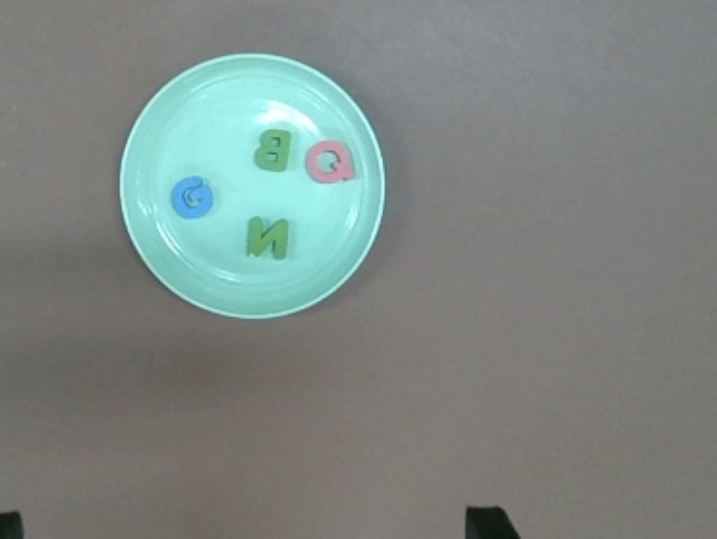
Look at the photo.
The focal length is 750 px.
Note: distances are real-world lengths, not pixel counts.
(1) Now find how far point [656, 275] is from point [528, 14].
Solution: Around 226 millimeters.
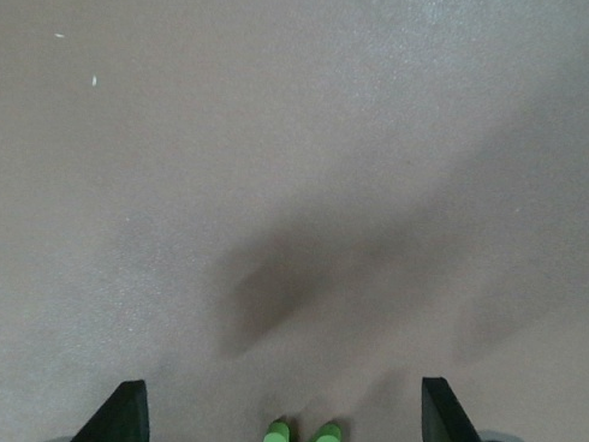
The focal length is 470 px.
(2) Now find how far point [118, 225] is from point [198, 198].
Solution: Around 34 millimeters.
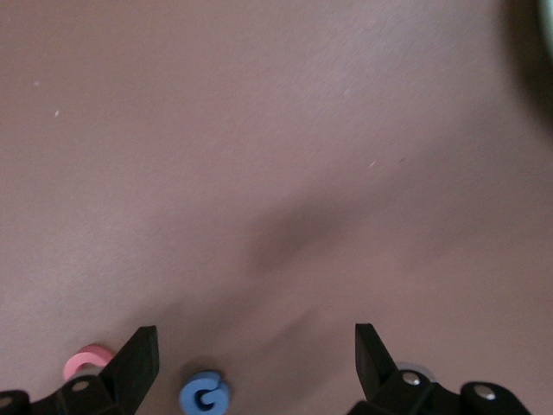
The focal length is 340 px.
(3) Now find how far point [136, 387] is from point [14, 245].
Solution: Around 155 millimeters.
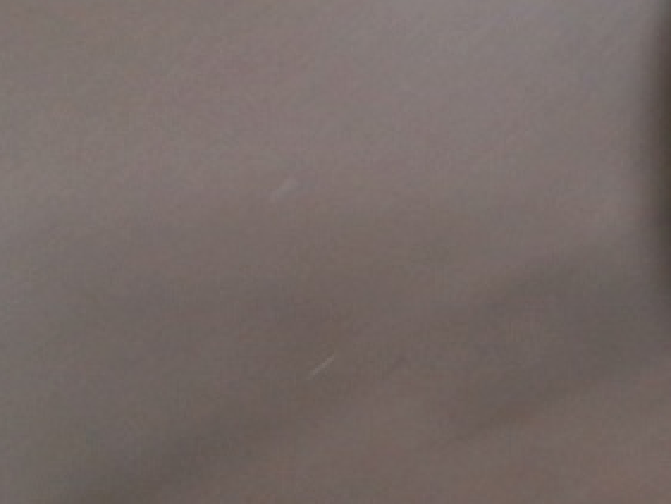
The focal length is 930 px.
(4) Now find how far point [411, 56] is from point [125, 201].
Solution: Around 77 millimeters.
